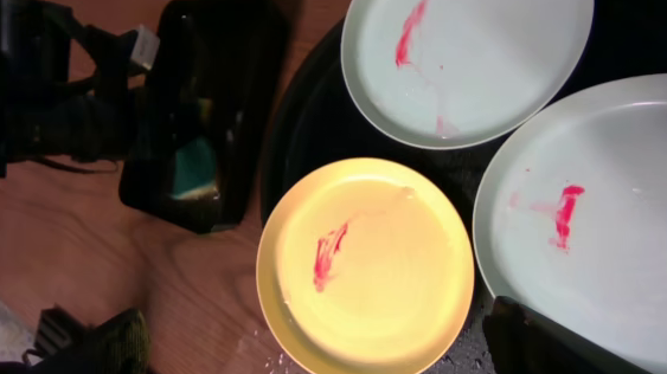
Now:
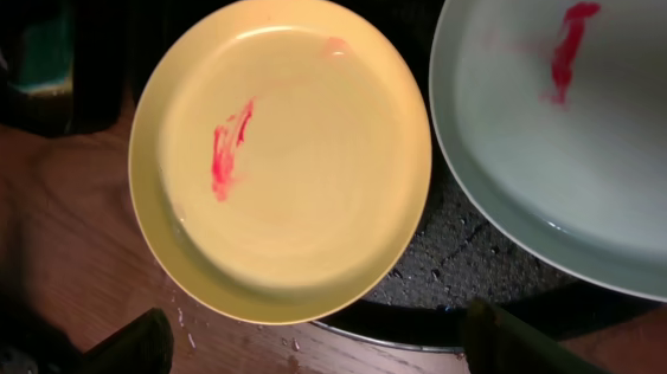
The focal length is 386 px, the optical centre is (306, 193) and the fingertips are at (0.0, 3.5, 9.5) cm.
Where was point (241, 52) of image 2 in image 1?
[342, 190]
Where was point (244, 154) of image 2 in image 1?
[339, 260]
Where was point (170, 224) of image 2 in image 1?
[279, 304]
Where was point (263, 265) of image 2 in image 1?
[346, 343]
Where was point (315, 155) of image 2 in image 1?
[391, 265]
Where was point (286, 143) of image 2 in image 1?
[370, 255]
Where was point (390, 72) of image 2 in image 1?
[444, 214]
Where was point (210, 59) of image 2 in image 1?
[320, 192]
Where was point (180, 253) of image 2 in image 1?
[286, 327]
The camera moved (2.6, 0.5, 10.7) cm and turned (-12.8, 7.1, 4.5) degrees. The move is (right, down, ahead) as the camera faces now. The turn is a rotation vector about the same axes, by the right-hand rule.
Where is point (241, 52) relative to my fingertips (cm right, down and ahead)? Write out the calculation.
Match in image 1: (342, 190)
Lens distortion: small
Corrected for the turn = (342, 190) rotated by (12.8, -7.1, -4.5) degrees = (290, 101)
Disparity in x = 290 - 241 = 49 px
Pixels from centre = 290 - 306 = -16 px
Depth = (focal length * move right - pixels from centre * move ahead) / disparity = (386 * 2.6 - (-16) * 10.7) / 49 = (1003.6 - (-171.2)) / 49 = 1174.8 / 49 = 24.0 cm
Right of the camera = (x - centre x) * depth / focal length = (241 - 306) * 24.0 / 386 = -4.0 cm
Down from the camera = (y - centre y) * depth / focal length = (52 - 193) * 24.0 / 386 = -8.8 cm
Offset = (right, down, depth) - fingertips = (-4.0, -8.8, 24.0) - (0.0, 3.5, 9.5) = (-4.0, -12.3, 14.5) cm
Between the fingers? no
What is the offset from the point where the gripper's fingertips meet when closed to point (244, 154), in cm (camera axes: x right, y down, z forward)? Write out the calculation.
Match in image 1: (339, 260)
Lens distortion: small
Corrected for the turn = (339, 260) rotated by (12.8, -7.1, -4.5) degrees = (293, 172)
Disparity in x = 293 - 244 = 49 px
Pixels from centre = 293 - 306 = -13 px
Depth = (focal length * move right - pixels from centre * move ahead) / disparity = (386 * 2.6 - (-13) * 10.7) / 49 = (1003.6 - (-139.1)) / 49 = 1142.7 / 49 = 23.3 cm
Right of the camera = (x - centre x) * depth / focal length = (244 - 306) * 23.3 / 386 = -3.7 cm
Down from the camera = (y - centre y) * depth / focal length = (154 - 193) * 23.3 / 386 = -2.4 cm
Offset = (right, down, depth) - fingertips = (-3.7, -2.4, 23.3) - (0.0, 3.5, 9.5) = (-3.7, -5.9, 13.8) cm
Between the fingers? no
